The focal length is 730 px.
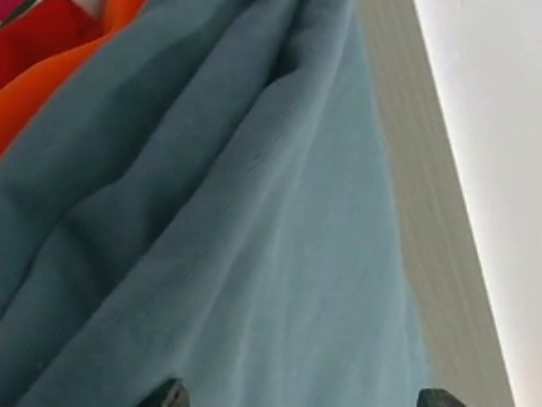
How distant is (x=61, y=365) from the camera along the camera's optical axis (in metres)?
0.13

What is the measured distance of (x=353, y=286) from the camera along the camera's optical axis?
25.2 centimetres

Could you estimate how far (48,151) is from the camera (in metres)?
0.15

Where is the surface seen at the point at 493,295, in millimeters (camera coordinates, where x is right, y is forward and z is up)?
(225, 716, -93)

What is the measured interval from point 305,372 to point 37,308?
0.375ft

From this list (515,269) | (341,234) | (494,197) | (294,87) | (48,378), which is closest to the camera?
(48,378)

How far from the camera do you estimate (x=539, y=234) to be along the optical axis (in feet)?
2.05

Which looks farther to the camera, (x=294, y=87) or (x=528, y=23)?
(x=528, y=23)

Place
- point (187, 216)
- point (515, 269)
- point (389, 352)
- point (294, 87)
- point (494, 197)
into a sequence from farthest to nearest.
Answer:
point (515, 269)
point (494, 197)
point (389, 352)
point (294, 87)
point (187, 216)

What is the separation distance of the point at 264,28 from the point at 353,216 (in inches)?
3.52

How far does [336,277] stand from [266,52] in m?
0.10

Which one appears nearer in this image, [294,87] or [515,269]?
[294,87]

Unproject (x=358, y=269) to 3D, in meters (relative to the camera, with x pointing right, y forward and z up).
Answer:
(0.031, 0.252, -0.023)

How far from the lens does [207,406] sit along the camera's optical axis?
0.556 ft

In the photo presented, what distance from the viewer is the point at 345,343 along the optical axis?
0.827 ft

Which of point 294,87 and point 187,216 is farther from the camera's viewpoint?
point 294,87

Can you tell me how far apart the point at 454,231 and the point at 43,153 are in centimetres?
51.4

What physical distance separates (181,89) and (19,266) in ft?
0.17

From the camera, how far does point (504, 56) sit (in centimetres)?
52.1

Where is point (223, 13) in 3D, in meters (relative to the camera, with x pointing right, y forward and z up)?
(-0.010, 0.172, 0.043)

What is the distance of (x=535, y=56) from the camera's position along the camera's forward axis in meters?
0.51

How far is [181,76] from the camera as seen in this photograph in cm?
16.6
